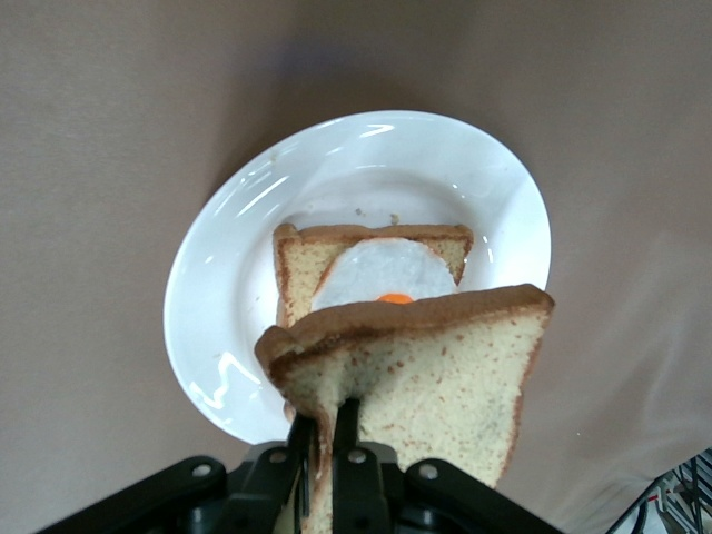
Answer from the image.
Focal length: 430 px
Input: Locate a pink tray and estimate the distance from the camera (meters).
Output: This image doesn't seem to have a pink tray in it.
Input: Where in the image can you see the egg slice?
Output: (384, 272)
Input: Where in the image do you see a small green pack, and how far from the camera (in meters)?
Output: There isn't a small green pack in this view.
